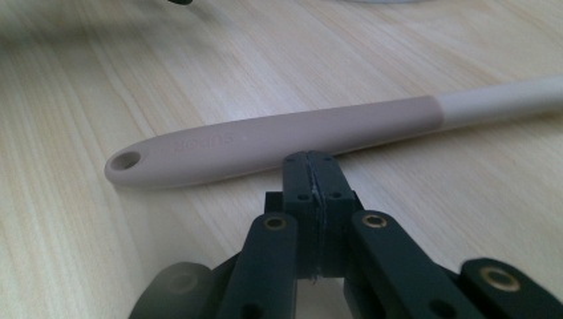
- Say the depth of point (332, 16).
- 0.156 m
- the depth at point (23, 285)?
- 0.110 m
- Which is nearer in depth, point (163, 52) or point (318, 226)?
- point (318, 226)
